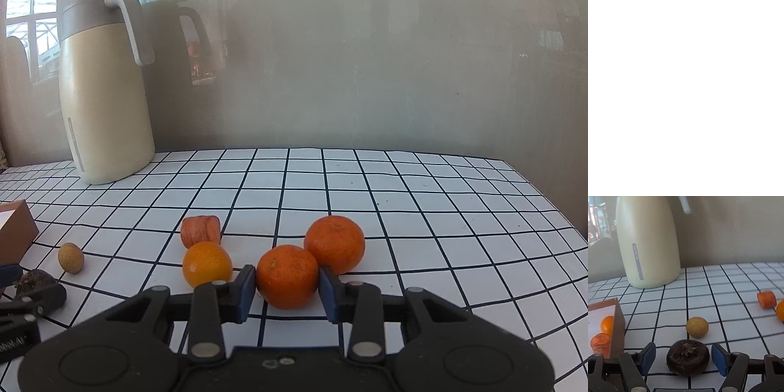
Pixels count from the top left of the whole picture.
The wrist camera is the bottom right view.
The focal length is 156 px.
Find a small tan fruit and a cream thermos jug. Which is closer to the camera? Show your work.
Small tan fruit: pixel (697, 327), depth ≈ 18.7 cm
Cream thermos jug: pixel (648, 234), depth ≈ 27.5 cm
Comparison: 18.7 < 27.5
Closer: small tan fruit
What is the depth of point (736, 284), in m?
0.312
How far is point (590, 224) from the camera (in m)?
0.370
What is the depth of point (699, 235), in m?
0.404
